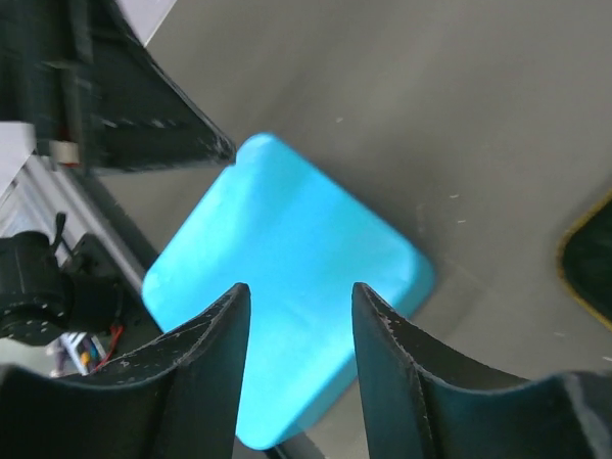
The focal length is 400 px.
camera to the surface at x=377, y=234 distance pls
Answer in a sentence.
Answer: The surface at x=377, y=234 sits about 26.7 cm away.
does the camera sit more than 60 cm from the surface at x=510, y=273
Answer: No
what depth is the surface at x=102, y=9 at
Answer in a sentence.
Answer: I'd estimate 17.7 cm.
How far off is the surface at x=24, y=153 from whoever took this picture? Tell me briefly.
Answer: Roughly 59.6 cm.
